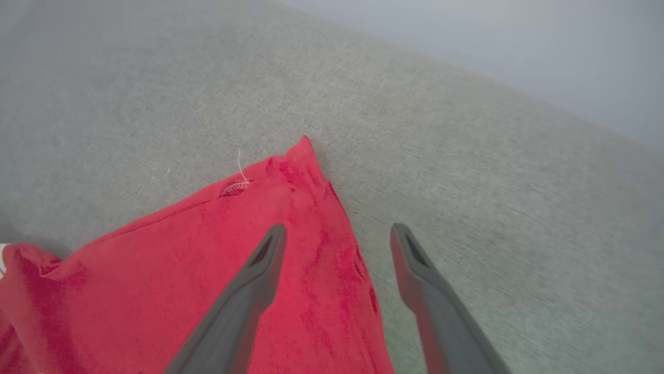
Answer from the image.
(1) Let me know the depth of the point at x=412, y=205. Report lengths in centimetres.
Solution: 18.7
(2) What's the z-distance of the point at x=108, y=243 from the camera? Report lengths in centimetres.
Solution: 18.5
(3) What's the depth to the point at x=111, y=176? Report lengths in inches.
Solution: 8.3
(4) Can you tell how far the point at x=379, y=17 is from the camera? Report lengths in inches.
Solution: 13.7
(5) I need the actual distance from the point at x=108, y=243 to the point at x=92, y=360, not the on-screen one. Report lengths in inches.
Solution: 3.0
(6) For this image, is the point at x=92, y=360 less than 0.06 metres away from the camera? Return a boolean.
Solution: false
